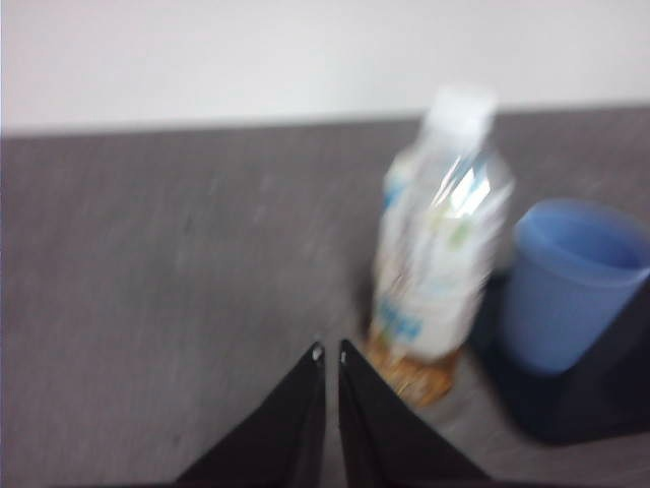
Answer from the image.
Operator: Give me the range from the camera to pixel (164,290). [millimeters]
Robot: 413 millimeters.
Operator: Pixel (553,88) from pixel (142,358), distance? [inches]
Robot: 32.2 inches.
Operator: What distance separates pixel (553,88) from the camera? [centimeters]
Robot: 84.0 centimeters.
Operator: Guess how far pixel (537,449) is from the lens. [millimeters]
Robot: 304 millimeters.
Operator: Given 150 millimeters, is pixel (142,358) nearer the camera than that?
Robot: No.
